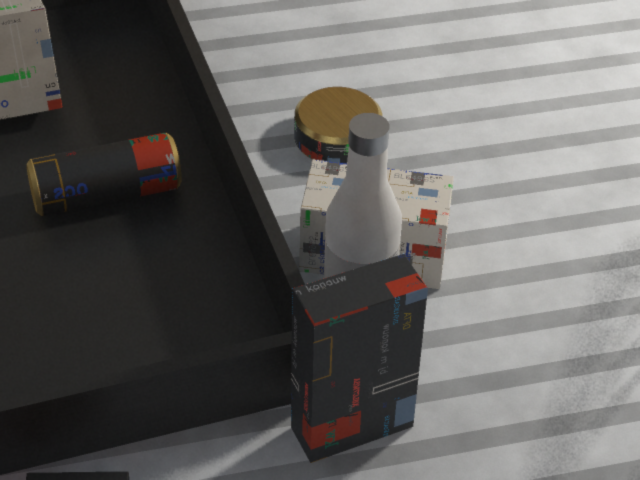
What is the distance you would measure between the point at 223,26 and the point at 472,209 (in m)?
0.370

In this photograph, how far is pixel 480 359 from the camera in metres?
1.219

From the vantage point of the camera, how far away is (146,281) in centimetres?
127.1

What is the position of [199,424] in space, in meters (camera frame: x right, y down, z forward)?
(-0.097, 0.148, 1.161)

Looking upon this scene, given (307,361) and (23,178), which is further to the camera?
(23,178)

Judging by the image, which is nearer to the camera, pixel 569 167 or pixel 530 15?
pixel 569 167

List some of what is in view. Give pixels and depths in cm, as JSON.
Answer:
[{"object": "box", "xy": [356, 356], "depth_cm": 107.0}]

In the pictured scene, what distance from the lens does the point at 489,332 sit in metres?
1.241

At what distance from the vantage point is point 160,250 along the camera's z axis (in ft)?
4.261

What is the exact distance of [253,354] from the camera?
112.3cm

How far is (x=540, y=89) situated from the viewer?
147.9cm

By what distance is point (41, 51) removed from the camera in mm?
1375

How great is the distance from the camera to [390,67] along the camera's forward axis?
4.919ft

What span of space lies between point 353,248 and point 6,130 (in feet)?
1.483

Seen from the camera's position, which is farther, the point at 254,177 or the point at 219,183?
the point at 219,183

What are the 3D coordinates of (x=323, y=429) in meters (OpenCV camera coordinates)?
(0.003, 0.146, 1.115)

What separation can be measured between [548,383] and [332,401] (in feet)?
0.687

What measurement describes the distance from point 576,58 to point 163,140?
18.29 inches
